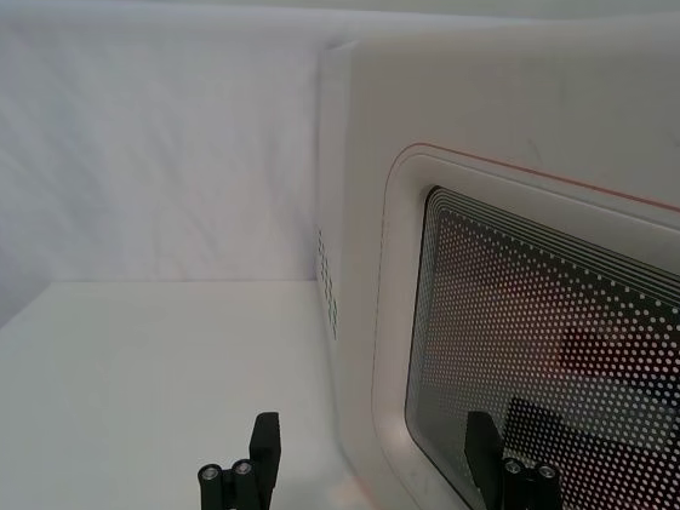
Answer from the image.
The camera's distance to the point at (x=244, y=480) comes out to 151 mm.
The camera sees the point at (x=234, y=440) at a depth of 335 mm.
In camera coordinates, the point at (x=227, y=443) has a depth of 332 mm.
